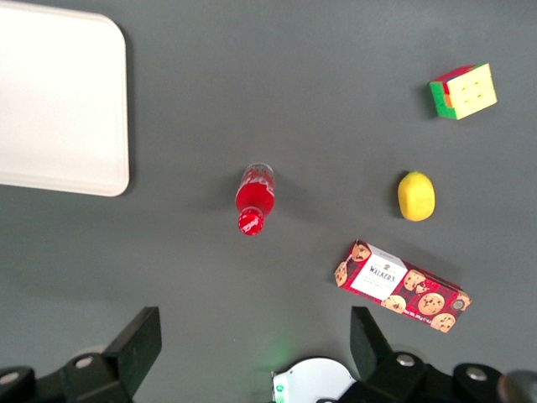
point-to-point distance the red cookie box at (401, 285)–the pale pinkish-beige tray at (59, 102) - 63.4 centimetres.
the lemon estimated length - 7.9 centimetres.
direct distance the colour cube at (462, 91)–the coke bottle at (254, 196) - 32.0 centimetres.
